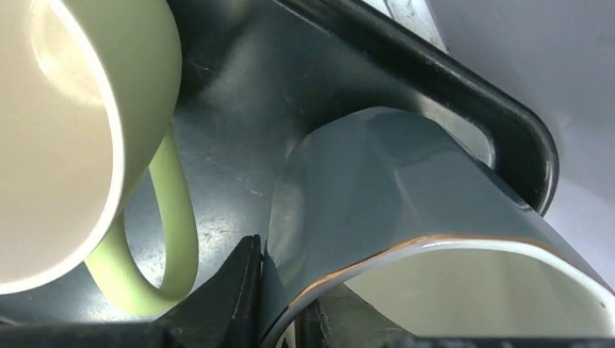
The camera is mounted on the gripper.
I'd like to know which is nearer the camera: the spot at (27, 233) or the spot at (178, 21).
The spot at (27, 233)

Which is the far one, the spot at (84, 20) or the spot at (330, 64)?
The spot at (330, 64)

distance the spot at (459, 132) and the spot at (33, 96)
About 16.7cm

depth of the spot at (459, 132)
About 19.8cm

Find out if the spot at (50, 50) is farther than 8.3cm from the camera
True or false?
True

